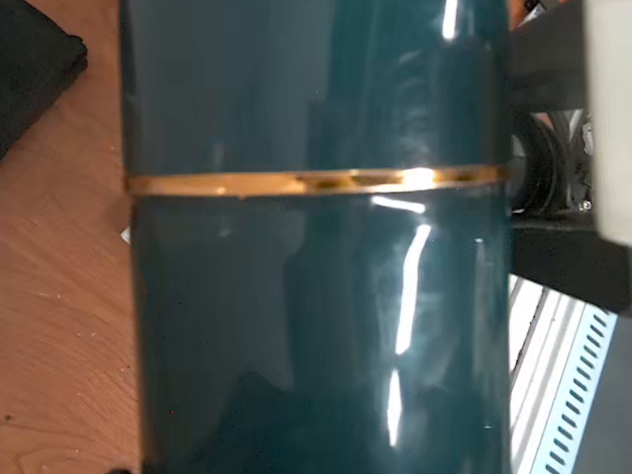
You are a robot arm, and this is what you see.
[request] Checking: how far is the point at (591,468) from my camera right now? Report lengths in cm. A rough figure will do.
[reply] about 48 cm
[request] Distance of the point at (414,335) relative to the point at (370,185)? Report lengths in cm. A rough figure will do.
[reply] about 2 cm
[request] Now find how far the point at (591,468) is from the point at (392,215). Report lengths in cm. A rough figure will do.
[reply] about 51 cm
[request] Let me know the depth of the point at (424,409). Report lengths in cm. A rough figure will do.
[reply] about 8 cm
